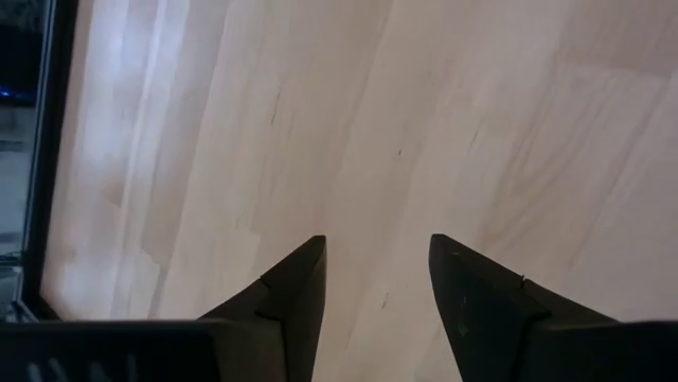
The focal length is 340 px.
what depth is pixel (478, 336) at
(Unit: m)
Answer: 0.073 m.
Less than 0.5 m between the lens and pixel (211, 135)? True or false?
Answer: True.
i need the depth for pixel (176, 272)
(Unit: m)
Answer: 0.316 m.
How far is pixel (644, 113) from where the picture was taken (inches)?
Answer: 5.9 in.
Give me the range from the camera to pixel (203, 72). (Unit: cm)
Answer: 28.7 cm.
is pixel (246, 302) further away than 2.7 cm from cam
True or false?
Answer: True.
